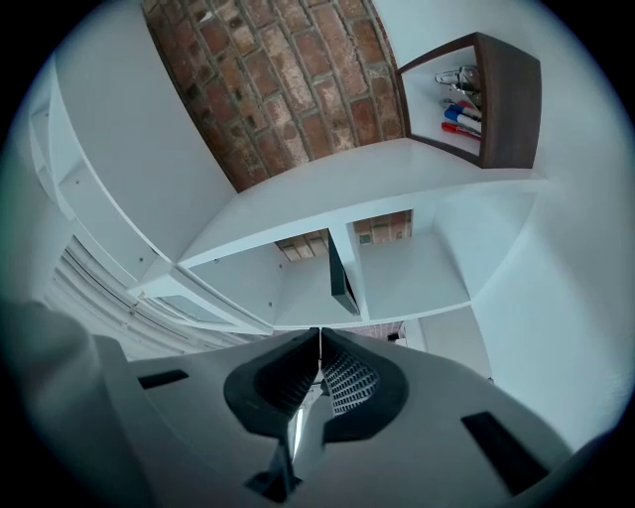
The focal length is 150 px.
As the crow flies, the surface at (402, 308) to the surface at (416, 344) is 79 cm.
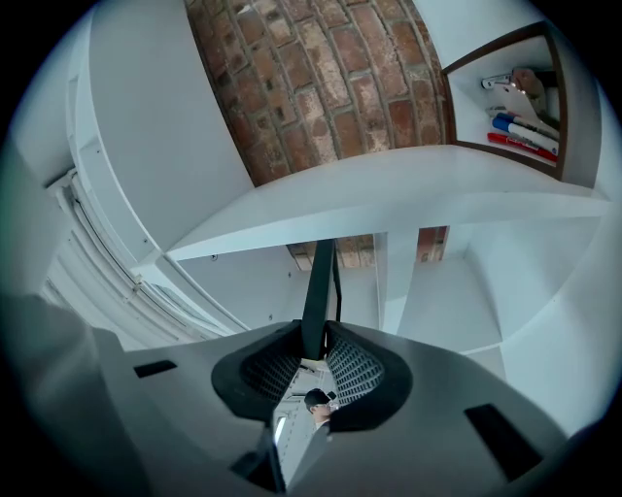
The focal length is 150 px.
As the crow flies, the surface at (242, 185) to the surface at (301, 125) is 18 cm.
